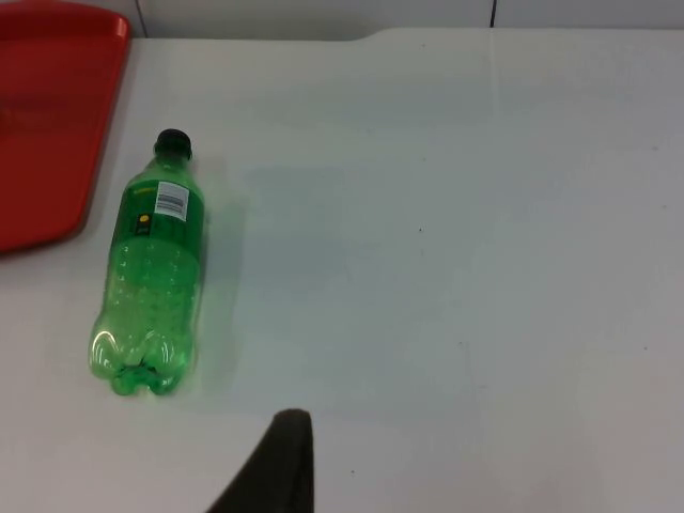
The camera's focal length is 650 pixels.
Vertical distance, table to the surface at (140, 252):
2.3 inches
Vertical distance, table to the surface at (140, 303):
2.0 inches
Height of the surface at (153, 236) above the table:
2.3 inches
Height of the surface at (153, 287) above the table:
2.0 inches
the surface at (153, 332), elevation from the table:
1.8 inches
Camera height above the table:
15.3 inches
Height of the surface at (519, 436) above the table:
0.0 inches
